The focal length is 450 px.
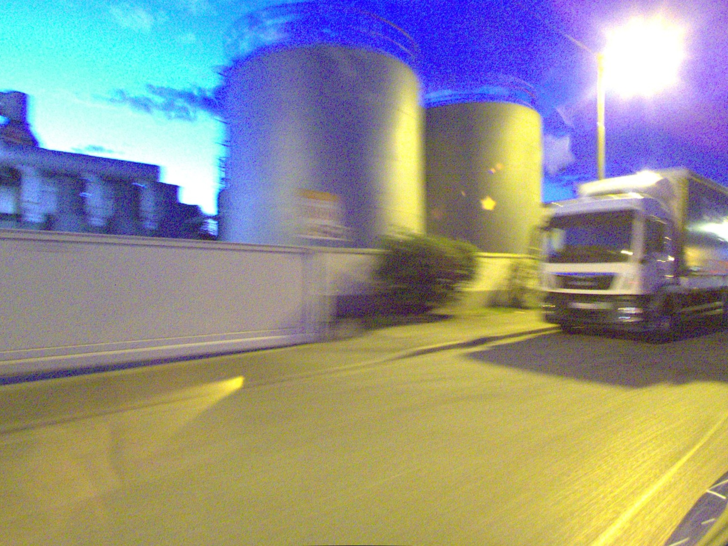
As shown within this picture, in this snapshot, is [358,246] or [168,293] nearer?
[168,293]

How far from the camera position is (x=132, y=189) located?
76.1 feet

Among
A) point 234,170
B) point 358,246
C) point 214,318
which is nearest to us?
point 214,318

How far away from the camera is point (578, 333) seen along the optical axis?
1071 cm

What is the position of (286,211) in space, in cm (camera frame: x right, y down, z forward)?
(-224, -171, 1295)

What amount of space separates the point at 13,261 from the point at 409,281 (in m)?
7.91

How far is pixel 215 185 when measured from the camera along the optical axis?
17174 mm

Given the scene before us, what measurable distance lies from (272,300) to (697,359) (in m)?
7.53

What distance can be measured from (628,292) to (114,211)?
73.7 ft

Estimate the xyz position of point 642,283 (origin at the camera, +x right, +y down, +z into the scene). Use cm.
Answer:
(560, 20, 917)

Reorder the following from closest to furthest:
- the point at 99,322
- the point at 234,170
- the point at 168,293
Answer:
the point at 99,322, the point at 168,293, the point at 234,170

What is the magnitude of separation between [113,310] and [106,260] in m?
0.76

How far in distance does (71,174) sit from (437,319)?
63.8 ft

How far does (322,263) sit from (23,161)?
665 inches

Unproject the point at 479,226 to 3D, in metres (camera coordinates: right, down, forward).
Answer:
(4.57, -1.76, 17.96)

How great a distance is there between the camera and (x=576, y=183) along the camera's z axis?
12.4 meters

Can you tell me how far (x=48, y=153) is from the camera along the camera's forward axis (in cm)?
1991

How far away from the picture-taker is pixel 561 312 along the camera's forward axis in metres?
10.4

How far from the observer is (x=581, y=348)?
8.70m

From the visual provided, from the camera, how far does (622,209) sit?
9.61 meters

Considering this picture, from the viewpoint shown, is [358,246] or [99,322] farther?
[358,246]

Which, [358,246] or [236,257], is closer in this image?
[236,257]

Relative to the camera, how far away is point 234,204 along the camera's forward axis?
46.3 feet
